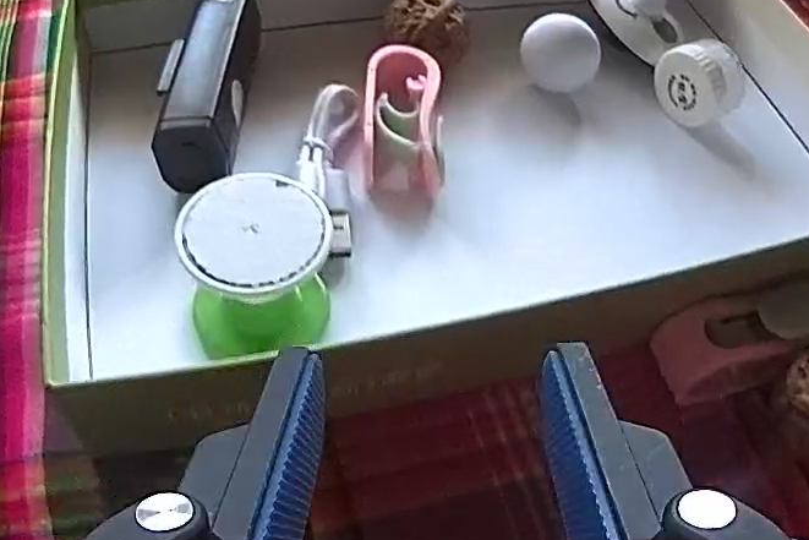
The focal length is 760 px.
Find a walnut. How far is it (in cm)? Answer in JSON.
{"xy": [424, 30], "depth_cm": 22.6}
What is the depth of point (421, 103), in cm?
21.0
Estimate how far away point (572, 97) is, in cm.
24.5
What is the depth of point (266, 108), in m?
0.225
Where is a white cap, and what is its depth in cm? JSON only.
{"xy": [694, 85], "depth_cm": 22.9}
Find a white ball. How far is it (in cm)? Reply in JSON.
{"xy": [562, 52], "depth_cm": 23.2}
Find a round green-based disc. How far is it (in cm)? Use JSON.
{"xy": [252, 256], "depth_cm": 15.0}
